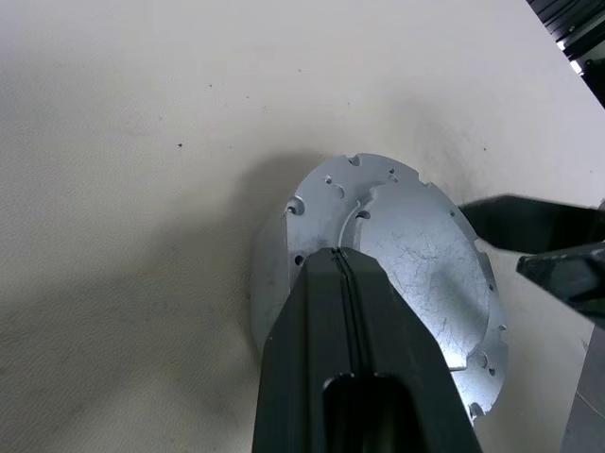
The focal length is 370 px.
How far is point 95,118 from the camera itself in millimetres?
114

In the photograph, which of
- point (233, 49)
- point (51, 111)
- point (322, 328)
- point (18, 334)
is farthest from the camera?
point (233, 49)

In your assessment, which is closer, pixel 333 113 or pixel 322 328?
pixel 322 328

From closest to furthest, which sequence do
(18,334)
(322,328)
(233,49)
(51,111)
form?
(322,328) < (18,334) < (51,111) < (233,49)

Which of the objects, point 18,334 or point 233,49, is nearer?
point 18,334

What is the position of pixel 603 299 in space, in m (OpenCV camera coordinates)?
(0.092, 0.022, 0.113)

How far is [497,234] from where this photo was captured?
0.17 metres

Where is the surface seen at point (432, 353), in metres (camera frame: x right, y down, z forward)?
(0.022, 0.021, 0.062)

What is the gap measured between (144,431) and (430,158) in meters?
0.20

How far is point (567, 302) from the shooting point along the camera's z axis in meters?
0.12

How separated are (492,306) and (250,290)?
86 mm

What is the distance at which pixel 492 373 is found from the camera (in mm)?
121

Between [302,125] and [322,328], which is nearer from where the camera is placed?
[322,328]

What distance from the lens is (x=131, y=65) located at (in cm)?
12.7

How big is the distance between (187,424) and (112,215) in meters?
0.06

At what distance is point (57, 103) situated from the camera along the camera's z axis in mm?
109

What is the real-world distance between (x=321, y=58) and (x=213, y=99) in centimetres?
7.5

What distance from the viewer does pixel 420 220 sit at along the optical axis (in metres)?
0.13

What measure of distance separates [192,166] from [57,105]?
43mm

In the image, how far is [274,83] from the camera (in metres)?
0.16

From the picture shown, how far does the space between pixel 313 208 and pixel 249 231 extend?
30mm

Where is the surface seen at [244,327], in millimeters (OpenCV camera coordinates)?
(-19, 32, 120)

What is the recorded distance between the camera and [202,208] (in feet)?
0.41
